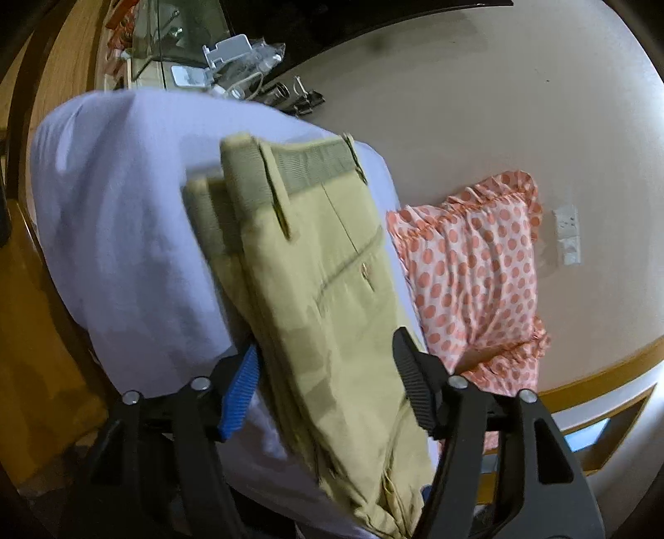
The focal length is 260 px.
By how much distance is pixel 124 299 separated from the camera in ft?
0.270

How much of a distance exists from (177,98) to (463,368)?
0.900 m

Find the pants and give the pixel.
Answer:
(316,290)

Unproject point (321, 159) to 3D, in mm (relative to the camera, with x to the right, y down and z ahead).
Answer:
(-7, -81, 174)

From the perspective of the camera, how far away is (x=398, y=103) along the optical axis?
0.550m

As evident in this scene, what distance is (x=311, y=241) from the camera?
5.69 inches

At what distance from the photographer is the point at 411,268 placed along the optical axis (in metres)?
0.466

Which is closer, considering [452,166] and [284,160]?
[284,160]

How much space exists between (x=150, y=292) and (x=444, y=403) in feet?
0.401

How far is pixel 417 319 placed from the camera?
1.636 ft

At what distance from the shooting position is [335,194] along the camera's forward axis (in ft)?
0.604

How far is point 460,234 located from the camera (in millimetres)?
494

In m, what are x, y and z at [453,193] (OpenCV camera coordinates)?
(0.318, -0.201, 0.587)

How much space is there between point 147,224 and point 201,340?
0.055 m

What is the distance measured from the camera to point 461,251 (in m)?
0.490

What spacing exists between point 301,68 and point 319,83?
3.49 inches

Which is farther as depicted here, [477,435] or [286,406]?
[286,406]

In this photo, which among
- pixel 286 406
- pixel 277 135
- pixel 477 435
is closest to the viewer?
pixel 477 435
